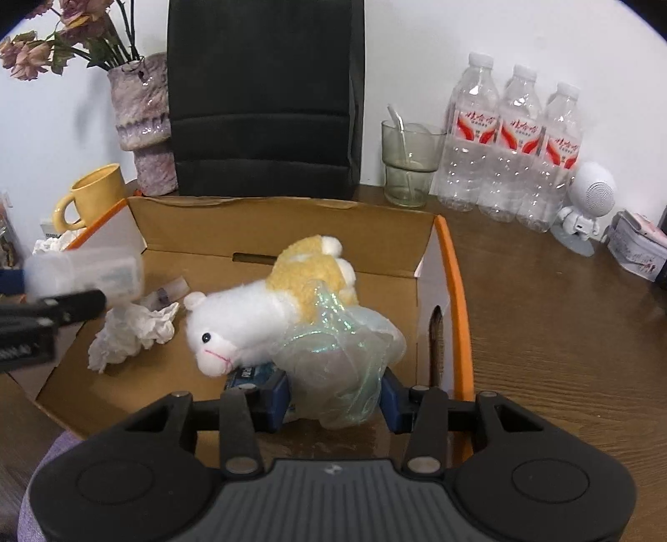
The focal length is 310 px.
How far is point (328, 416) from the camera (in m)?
0.130
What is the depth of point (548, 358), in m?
0.224
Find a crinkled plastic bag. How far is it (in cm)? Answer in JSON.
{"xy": [337, 358], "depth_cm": 12.7}
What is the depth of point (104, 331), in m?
0.196
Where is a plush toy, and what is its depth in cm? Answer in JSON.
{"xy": [234, 326], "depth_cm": 18.1}
